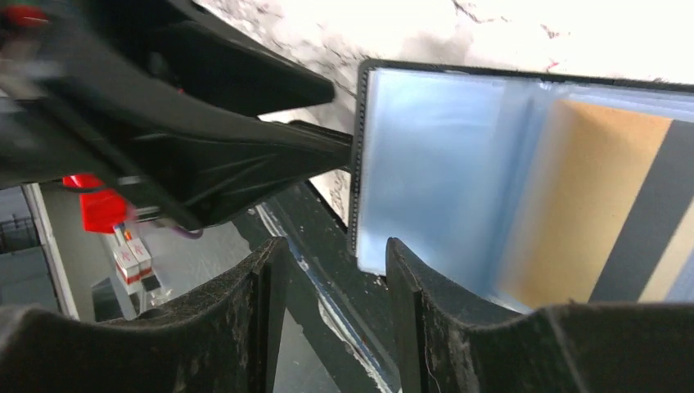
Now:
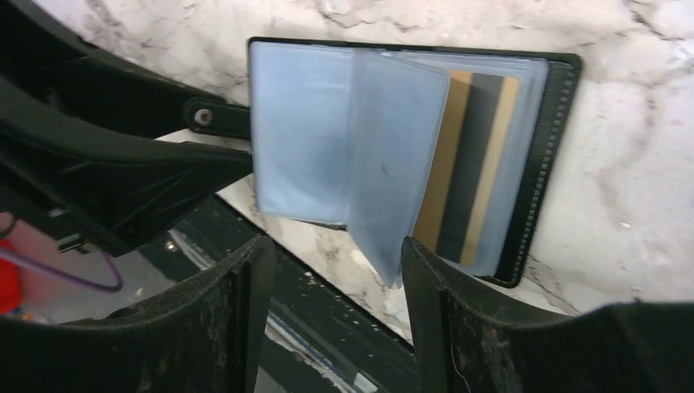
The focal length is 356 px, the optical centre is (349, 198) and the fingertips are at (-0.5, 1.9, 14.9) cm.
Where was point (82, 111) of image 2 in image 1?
[182, 75]
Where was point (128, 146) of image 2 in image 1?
[210, 122]
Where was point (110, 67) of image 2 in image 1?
[214, 35]
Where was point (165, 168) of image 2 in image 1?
[247, 149]
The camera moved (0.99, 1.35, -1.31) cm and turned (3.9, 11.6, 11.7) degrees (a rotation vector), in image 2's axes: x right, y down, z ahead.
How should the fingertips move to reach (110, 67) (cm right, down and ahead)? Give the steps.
Same point in image 1: (214, 35)
Lens distortion: small
Corrected for the turn = (214, 35) rotated by (-3.9, -11.6, -11.7) degrees = (97, 87)
Shift in y = 87 - 67 = 20 px
Pixels from centre = 87 - 198 = -111 px
Depth = (focal length * move down - pixels from centre * move ahead) / shift = (356 * 1.35 - (-111) * (-1.31)) / 20 = (480.6 - 145.41) / 20 = 335.19 / 20 = 16.8 cm
Right of the camera ≈ -11.4 cm
Down from the camera ≈ -6.3 cm
Offset = (right, down, depth) - fingertips = (-11.4, -6.3, 16.8) - (-0.5, 1.9, 14.9) = (-10.9, -8.2, 1.9) cm
Would the fingertips close on that exact spot? no
